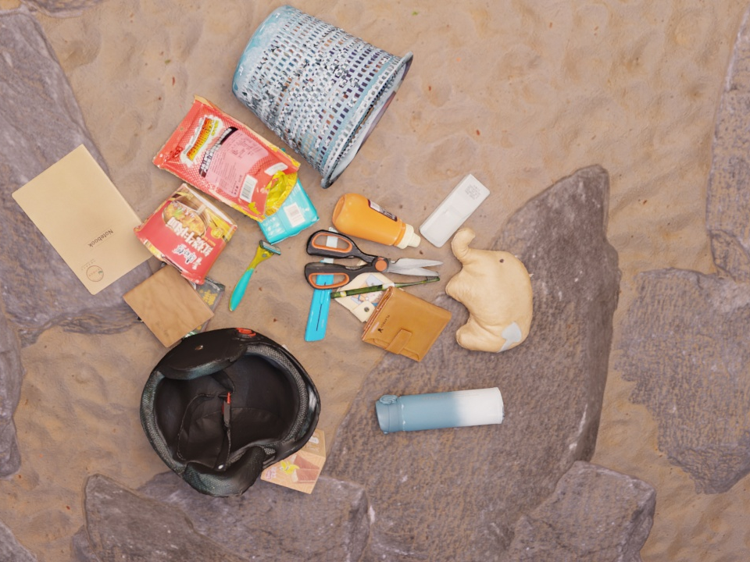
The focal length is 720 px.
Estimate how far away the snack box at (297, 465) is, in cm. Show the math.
Edge pixels: (261, 479), (323, 431)
Physical span across the line of sight: about 13.8 cm
Span in pixels = sqrt((323 - 261)^2 + (479 - 431)^2) = 78 px
Distance from the camera = focal length * physical span / span in pixels = 720 * 13.8 / 78 = 127.4 cm
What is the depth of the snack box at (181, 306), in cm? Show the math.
Edge pixels: (157, 339), (224, 286)
Physical span across the line of sight: about 14.3 cm
Span in pixels = sqrt((224 - 157)^2 + (339 - 286)^2) = 85 px
Distance from the camera = focal length * physical span / span in pixels = 720 * 14.3 / 85 = 121.1 cm
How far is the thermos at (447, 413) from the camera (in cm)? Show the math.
Edge pixels: (376, 414), (503, 405)
Physical span across the line of sight: about 22.4 cm
Span in pixels = sqrt((503 - 376)^2 + (414 - 405)^2) = 127 px
Distance from the camera = focal length * physical span / span in pixels = 720 * 22.4 / 127 = 127.0 cm
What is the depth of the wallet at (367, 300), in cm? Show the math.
Edge pixels: (381, 273), (352, 314)
Physical span across the line of sight: about 8.6 cm
Span in pixels = sqrt((381 - 352)^2 + (314 - 273)^2) = 50 px
Distance from the camera = focal length * physical span / span in pixels = 720 * 8.6 / 50 = 123.8 cm
